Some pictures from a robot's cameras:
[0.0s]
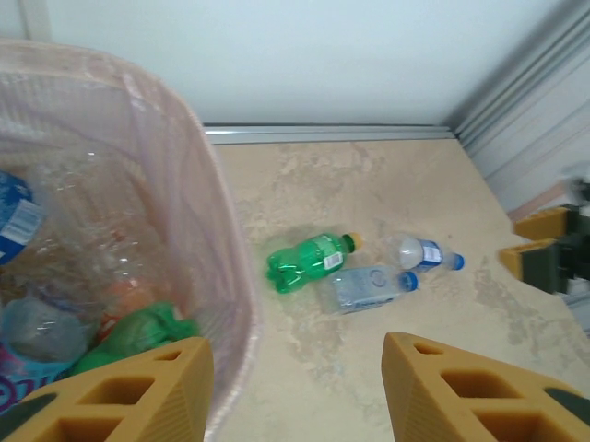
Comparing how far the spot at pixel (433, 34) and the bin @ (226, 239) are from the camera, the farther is the spot at pixel (433, 34).
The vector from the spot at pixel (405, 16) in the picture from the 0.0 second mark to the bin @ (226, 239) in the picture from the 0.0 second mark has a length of 62.2 cm.
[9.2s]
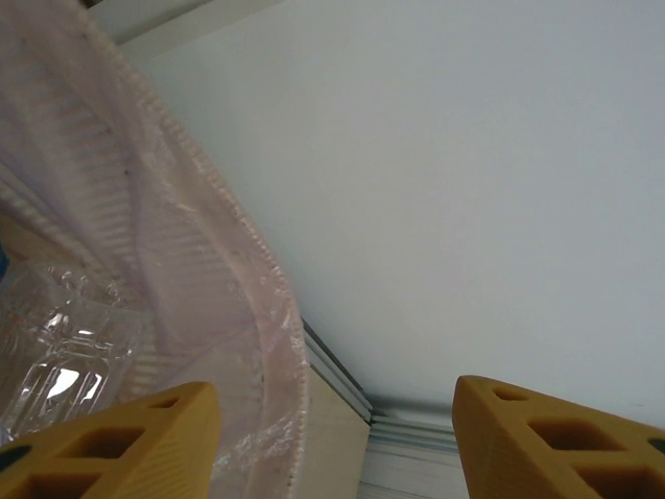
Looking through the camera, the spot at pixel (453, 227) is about 51.2 cm away.
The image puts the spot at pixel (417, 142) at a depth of 43.0 cm.
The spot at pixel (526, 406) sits 7.5 cm from the camera.
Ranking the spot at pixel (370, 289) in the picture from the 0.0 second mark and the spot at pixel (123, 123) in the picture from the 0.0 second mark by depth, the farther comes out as the spot at pixel (370, 289) in the picture from the 0.0 second mark.
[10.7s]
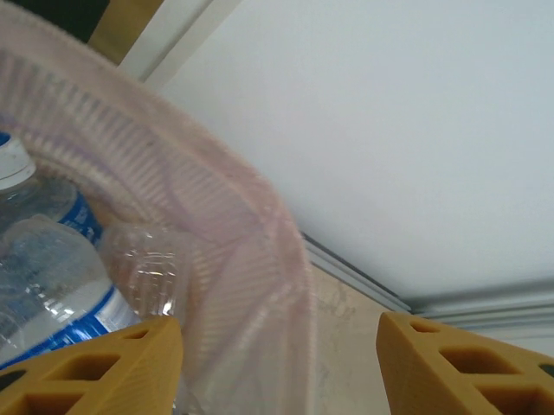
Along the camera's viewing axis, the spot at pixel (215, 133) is 57.2 cm out.
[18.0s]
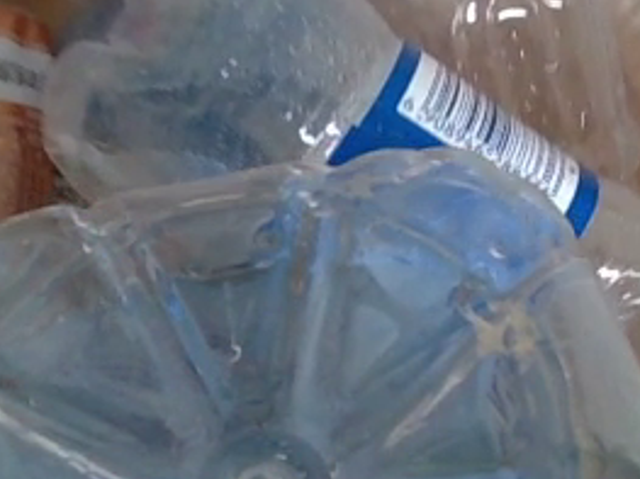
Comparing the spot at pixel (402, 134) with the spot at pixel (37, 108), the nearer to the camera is the spot at pixel (402, 134).
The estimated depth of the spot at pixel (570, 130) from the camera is 22.1 cm.
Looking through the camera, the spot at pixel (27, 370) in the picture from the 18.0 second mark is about 7.2 cm away.
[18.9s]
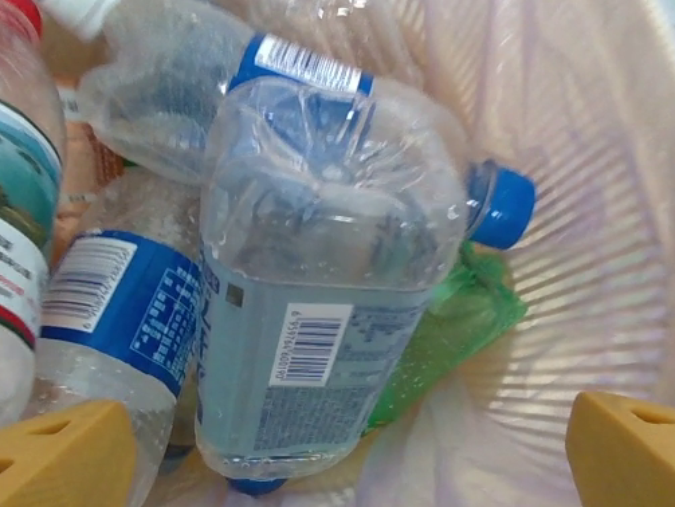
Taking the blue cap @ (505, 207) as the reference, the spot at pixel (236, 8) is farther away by 6.4 cm.
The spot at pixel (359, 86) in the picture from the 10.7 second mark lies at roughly 45.6 cm from the camera.
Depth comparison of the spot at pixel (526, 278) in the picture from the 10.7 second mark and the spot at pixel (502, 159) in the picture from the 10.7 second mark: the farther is the spot at pixel (526, 278) in the picture from the 10.7 second mark.
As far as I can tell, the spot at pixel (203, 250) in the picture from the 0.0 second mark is 22.5 cm from the camera.
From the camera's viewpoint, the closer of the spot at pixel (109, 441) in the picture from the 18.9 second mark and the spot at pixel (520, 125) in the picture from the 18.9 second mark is the spot at pixel (109, 441) in the picture from the 18.9 second mark.
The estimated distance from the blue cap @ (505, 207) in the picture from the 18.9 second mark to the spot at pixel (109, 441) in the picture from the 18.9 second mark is 13.7 cm.
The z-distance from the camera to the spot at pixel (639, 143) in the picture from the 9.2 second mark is 36.6 cm.
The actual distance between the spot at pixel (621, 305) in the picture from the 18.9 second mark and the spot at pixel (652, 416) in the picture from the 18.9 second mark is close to 9.1 cm.
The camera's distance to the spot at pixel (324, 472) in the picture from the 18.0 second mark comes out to 6.7 cm.
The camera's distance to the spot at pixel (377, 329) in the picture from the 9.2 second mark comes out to 77.4 cm.
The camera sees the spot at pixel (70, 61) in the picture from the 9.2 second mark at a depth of 10.5 cm.
